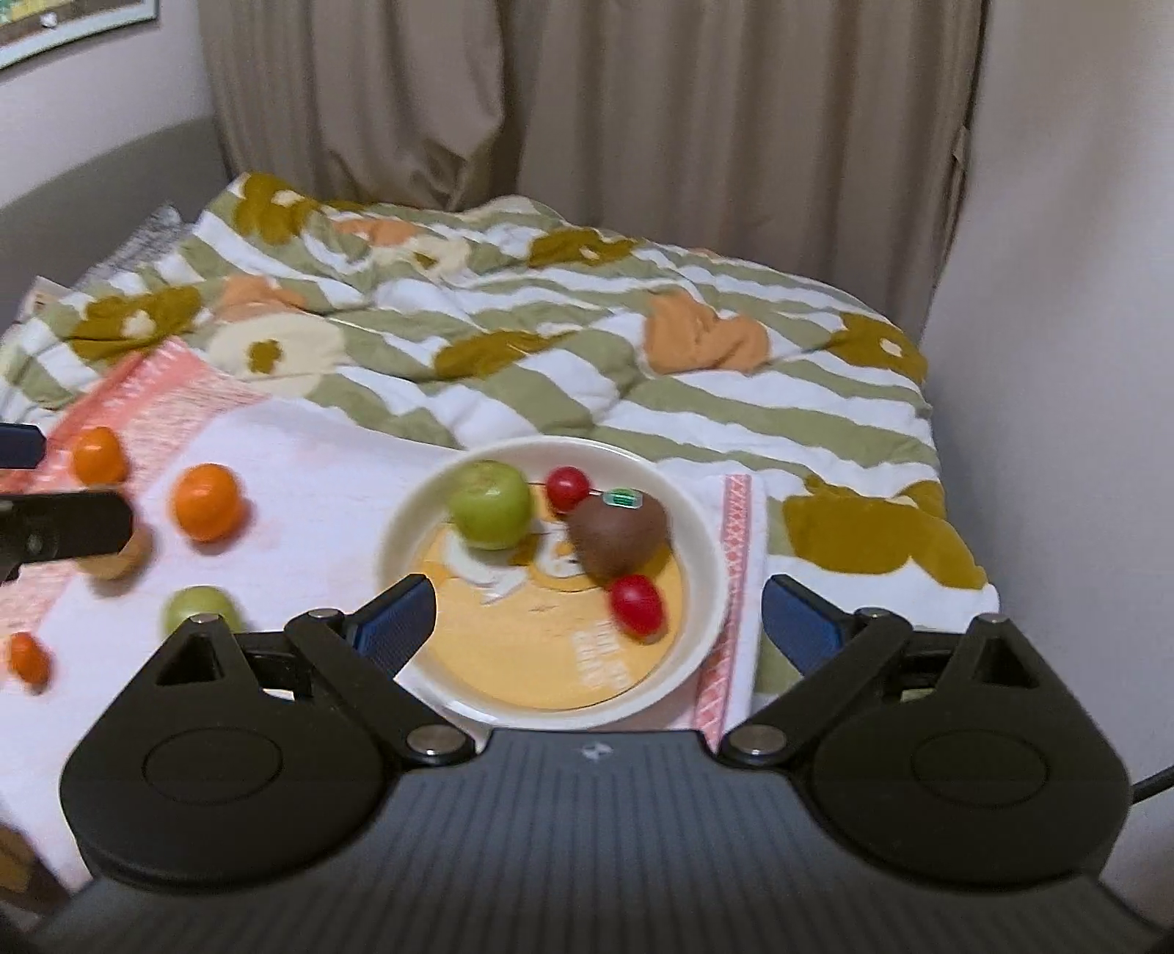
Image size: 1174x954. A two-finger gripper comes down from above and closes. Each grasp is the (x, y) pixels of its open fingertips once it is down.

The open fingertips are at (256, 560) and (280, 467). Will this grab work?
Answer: No

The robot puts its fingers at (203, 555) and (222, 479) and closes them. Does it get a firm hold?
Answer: Yes

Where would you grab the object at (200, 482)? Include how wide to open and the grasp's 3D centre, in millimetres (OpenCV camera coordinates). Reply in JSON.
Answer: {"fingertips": [[178, 549], [248, 481]], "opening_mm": 77, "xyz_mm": [-272, 45, 321]}

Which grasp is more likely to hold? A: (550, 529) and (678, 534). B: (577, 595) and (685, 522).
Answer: A

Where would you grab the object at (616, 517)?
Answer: [[553, 548], [677, 550]]

